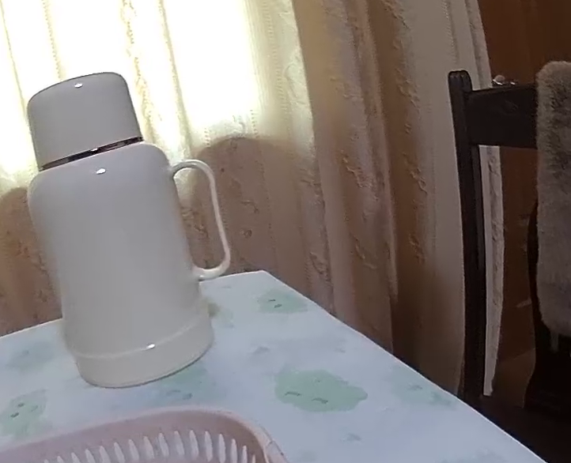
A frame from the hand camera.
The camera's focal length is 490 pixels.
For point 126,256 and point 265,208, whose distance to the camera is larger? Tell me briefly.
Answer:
The farther one is point 265,208.
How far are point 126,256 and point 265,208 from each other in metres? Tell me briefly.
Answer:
They're about 0.713m apart.
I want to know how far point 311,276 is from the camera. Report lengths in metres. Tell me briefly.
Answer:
Close to 1.079m.
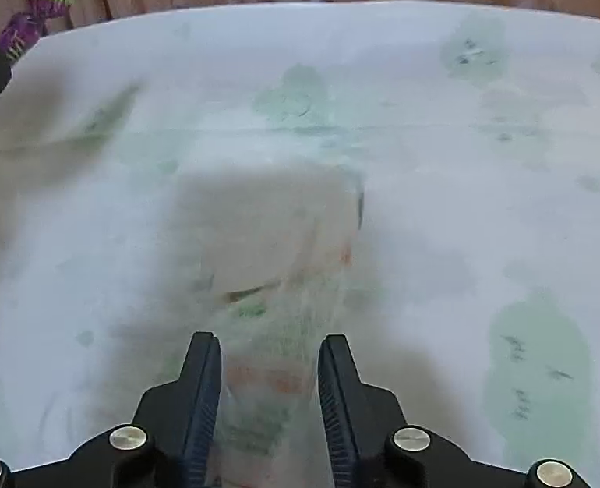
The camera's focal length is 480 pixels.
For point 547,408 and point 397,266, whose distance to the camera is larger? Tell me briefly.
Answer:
The farther one is point 397,266.
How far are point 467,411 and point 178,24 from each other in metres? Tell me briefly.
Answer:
They're about 0.289m apart.
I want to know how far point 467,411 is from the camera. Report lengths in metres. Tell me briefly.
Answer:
Close to 0.147m.
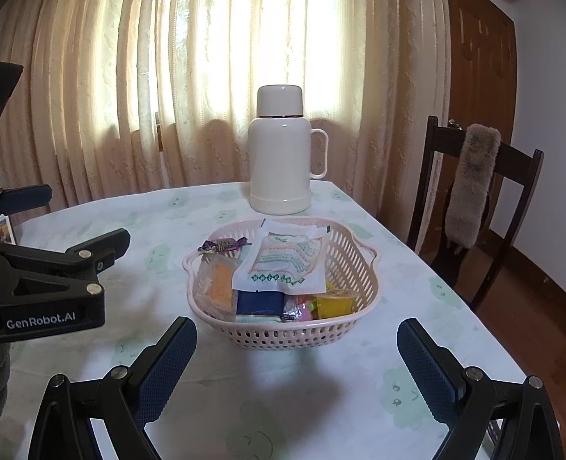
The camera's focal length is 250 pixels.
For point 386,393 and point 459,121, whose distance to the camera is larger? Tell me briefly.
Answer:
The farther one is point 459,121.
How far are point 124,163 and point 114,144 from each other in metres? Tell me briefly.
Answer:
They're about 0.130m apart.
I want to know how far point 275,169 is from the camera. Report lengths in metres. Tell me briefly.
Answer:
Close to 0.450m.
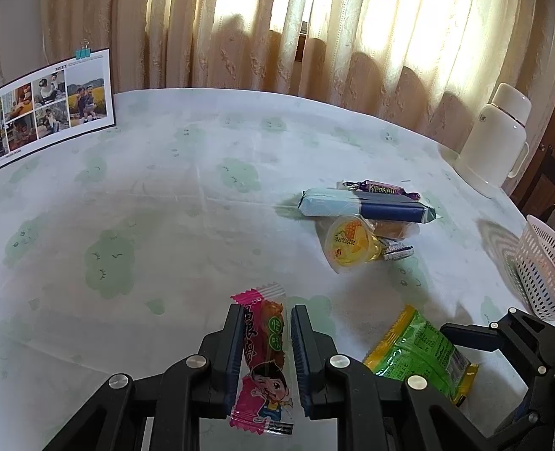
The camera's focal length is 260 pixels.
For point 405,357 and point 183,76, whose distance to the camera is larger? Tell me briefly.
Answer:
The farther one is point 183,76.
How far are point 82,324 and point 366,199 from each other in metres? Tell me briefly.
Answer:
They're about 0.243m apart.
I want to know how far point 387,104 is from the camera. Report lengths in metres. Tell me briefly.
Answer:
Close to 0.826m.
